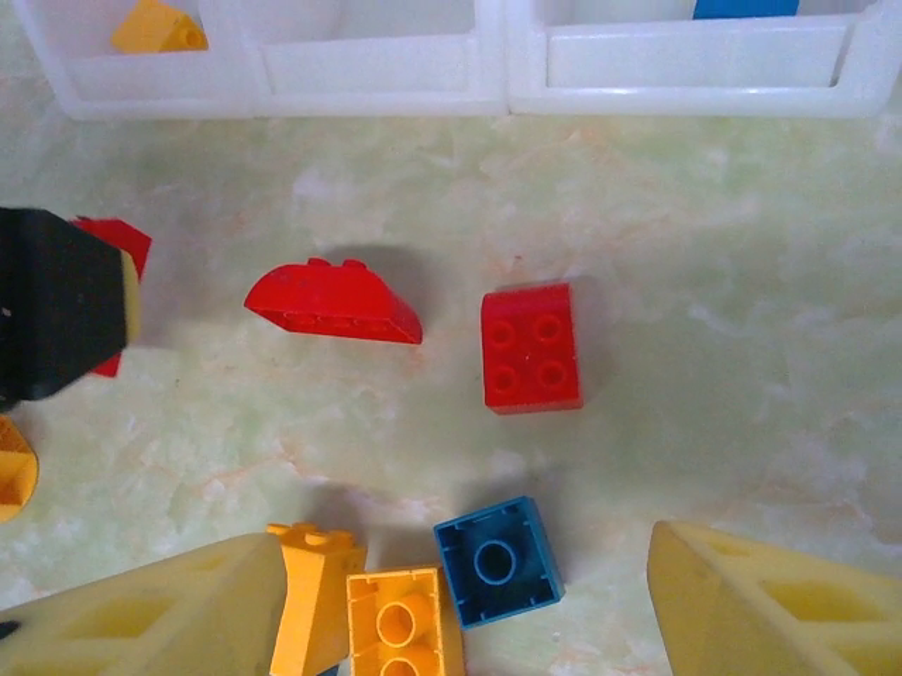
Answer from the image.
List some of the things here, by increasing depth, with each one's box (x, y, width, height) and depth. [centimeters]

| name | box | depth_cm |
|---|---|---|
| white plastic bin | [507, 0, 395, 117] | 16.5 |
| yellow toy block | [268, 524, 98, 152] | 17.2 |
| blue toy block | [434, 496, 130, 134] | 17.5 |
| yellow toy block | [347, 568, 117, 108] | 17.6 |
| red toy block | [481, 283, 101, 131] | 18.8 |
| red toy block | [245, 258, 178, 86] | 19.9 |
| white plastic bin | [237, 0, 270, 115] | 22.4 |
| yellow toy block | [0, 417, 38, 107] | 25.8 |
| white plastic bin | [14, 0, 237, 120] | 27.0 |
| yellow toy block | [111, 0, 98, 54] | 27.8 |

